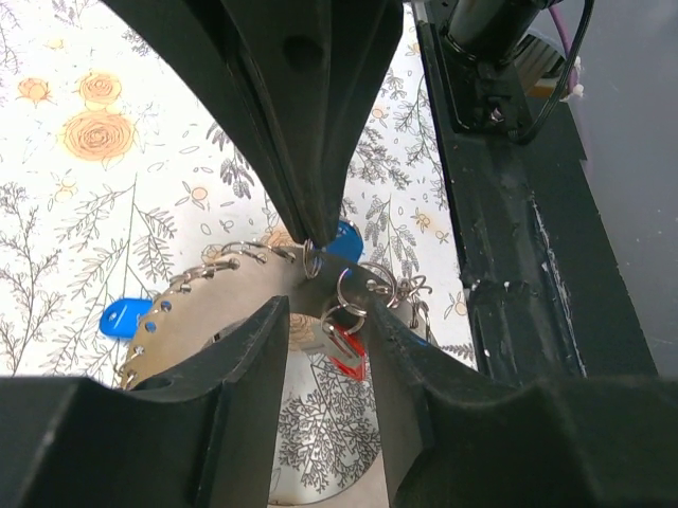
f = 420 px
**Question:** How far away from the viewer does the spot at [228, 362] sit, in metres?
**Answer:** It's roughly 0.086 m from the lens.

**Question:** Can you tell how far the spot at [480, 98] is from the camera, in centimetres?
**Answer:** I'd say 33.7 cm.

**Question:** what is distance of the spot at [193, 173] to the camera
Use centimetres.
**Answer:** Approximately 26.4 cm.

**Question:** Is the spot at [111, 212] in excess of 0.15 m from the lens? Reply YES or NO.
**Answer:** YES

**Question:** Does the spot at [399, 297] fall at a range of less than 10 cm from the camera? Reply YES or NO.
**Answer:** NO

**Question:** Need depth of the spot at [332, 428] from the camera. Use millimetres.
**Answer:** About 215 mm from the camera.

